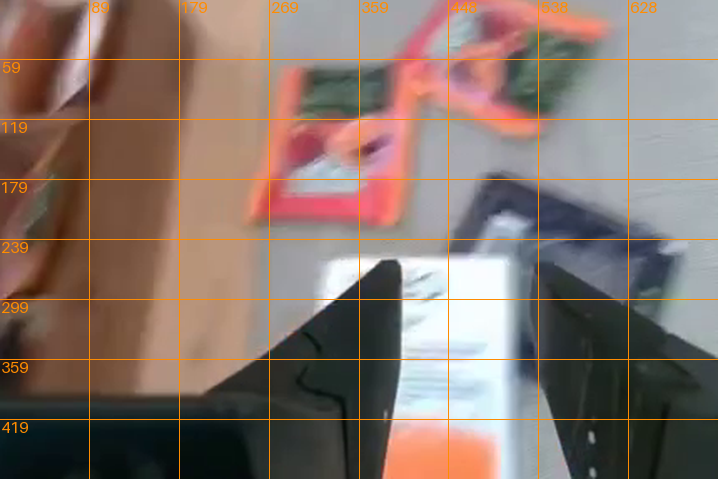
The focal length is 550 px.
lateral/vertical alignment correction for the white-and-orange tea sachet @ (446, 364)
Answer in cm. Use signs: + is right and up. [-0.3, -4.3]
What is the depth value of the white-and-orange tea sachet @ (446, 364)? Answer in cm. 15.8
